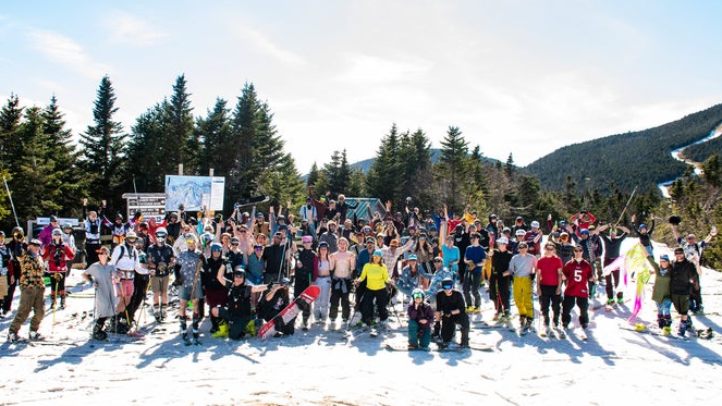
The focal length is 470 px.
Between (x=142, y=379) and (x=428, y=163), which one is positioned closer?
(x=142, y=379)

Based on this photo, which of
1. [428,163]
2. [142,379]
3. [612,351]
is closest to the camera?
[142,379]

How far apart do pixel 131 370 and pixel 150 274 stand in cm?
370

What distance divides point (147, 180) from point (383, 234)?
116 ft

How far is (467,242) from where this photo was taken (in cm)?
1303

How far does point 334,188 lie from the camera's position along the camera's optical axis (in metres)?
57.0

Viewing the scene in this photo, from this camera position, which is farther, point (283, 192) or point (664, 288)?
point (283, 192)

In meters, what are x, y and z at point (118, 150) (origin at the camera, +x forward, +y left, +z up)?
(43.19, 22.42, 4.82)

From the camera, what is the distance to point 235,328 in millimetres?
9317

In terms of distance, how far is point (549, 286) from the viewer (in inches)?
391

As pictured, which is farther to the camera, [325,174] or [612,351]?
[325,174]

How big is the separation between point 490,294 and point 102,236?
16478mm

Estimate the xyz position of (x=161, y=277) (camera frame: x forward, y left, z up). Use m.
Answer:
(10.91, 4.62, -1.71)

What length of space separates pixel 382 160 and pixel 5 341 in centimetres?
4984

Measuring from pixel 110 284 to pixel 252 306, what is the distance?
9.40 feet

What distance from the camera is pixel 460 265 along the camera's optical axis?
12.8 m

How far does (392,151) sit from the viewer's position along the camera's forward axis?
196 feet

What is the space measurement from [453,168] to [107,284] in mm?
46638

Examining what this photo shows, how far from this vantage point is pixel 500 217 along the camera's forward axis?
5238cm

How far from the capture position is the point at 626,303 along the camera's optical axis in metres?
12.7

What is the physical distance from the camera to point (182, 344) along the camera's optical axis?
8.89 metres

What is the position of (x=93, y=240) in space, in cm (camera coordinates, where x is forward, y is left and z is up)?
(1396, 798, -110)

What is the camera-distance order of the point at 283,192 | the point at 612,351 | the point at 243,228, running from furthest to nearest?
the point at 283,192
the point at 243,228
the point at 612,351
